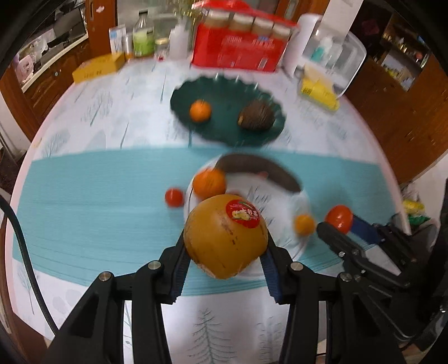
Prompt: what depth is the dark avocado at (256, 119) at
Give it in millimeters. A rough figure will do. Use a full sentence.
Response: From the look of it, the dark avocado at (256, 119) is 279 mm from the camera.

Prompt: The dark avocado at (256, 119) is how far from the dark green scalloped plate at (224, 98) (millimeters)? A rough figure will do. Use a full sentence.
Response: The actual distance between the dark green scalloped plate at (224, 98) and the dark avocado at (256, 119) is close to 124 mm.

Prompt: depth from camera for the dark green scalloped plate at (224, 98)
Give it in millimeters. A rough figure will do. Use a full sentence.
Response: Along the camera's viewing axis, the dark green scalloped plate at (224, 98) is 351 mm out.

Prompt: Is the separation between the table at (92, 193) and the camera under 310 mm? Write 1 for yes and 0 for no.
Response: 1

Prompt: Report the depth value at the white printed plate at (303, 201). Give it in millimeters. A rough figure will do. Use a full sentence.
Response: The picture puts the white printed plate at (303, 201) at a depth of 273 mm.

